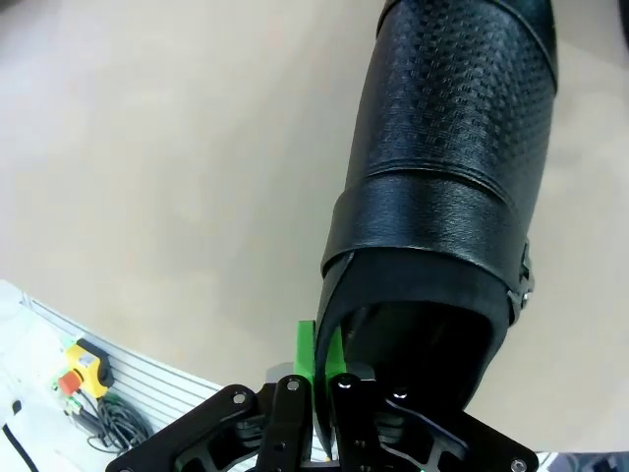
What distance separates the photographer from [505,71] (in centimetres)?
10.6

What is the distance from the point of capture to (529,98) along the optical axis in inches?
4.32

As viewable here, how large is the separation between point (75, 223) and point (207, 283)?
14.5 centimetres

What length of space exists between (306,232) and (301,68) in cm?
9.1

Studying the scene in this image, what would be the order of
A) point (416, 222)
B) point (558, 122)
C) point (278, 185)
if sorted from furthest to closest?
point (278, 185) → point (558, 122) → point (416, 222)

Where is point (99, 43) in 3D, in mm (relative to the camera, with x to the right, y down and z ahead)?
(-156, -144, 196)

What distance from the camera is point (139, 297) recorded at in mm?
265

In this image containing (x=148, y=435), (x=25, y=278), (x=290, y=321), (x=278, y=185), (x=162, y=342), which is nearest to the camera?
(x=278, y=185)

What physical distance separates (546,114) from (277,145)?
135 millimetres

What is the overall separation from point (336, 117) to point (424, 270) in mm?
110

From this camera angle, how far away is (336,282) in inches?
4.10

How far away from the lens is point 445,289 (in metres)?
0.092

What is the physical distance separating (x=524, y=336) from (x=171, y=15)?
29.2cm

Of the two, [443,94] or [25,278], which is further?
[25,278]

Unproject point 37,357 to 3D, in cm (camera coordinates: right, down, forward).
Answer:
(-53.8, 22.2, 51.5)

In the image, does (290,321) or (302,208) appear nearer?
(302,208)

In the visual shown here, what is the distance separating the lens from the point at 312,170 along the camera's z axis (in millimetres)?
189

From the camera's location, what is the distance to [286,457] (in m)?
0.072

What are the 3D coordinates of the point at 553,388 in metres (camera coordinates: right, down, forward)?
(0.162, 0.100, 0.191)

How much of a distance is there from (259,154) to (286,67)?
51mm

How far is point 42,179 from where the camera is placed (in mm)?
260

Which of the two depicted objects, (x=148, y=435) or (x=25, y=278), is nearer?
(x=25, y=278)

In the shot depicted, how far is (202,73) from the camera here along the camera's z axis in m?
0.186
